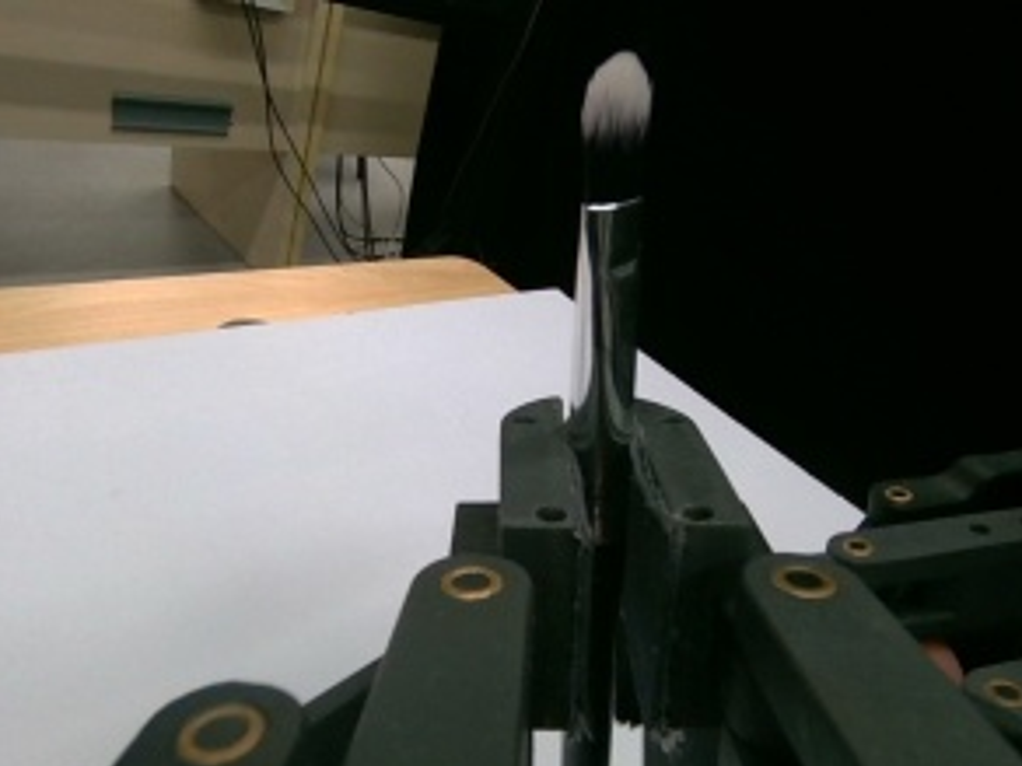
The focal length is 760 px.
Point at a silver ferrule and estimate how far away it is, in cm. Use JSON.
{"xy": [600, 407], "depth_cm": 9.1}
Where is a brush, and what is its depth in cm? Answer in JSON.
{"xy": [617, 99], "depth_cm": 8.4}
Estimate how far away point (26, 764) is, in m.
0.215
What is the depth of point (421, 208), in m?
1.555
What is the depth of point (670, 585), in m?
0.078
